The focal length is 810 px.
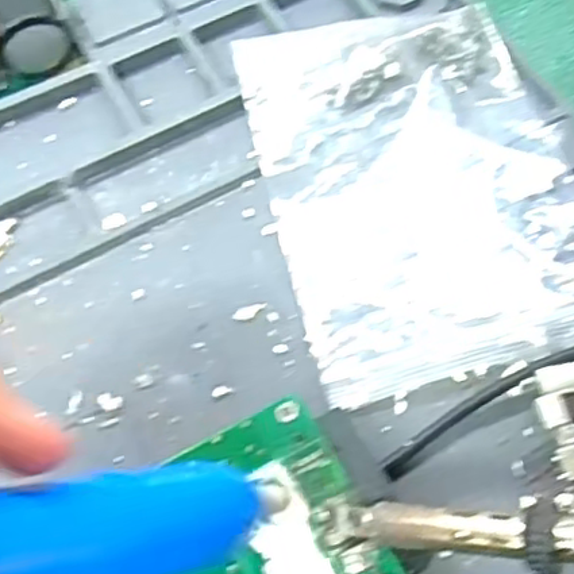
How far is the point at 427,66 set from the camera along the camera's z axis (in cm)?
35.5

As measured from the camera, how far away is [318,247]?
31.9 centimetres

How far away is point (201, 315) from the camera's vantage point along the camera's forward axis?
0.313 metres

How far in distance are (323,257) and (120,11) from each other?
0.523ft

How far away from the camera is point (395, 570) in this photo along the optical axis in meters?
0.235

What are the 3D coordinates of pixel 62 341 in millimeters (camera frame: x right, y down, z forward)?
(-84, 20, 313)

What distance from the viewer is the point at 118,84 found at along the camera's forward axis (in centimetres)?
36.1

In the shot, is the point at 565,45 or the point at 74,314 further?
the point at 565,45

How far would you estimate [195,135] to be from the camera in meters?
0.351

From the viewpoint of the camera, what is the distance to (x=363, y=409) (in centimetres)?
29.2

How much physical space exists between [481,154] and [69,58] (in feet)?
0.618

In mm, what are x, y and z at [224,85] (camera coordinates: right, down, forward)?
(-27, -88, 351)

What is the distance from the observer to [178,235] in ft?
1.081

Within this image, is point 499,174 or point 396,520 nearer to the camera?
point 396,520

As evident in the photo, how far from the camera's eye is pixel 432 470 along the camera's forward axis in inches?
11.12

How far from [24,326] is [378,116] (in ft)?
0.550

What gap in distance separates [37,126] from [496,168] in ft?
0.653

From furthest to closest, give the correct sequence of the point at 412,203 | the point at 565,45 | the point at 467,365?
the point at 565,45 > the point at 412,203 > the point at 467,365

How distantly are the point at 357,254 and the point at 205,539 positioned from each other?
0.472 feet

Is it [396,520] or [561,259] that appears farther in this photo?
[561,259]

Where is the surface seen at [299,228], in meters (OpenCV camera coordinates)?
(0.005, -0.023, 0.324)

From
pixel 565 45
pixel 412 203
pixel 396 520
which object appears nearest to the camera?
pixel 396 520

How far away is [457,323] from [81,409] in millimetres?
141
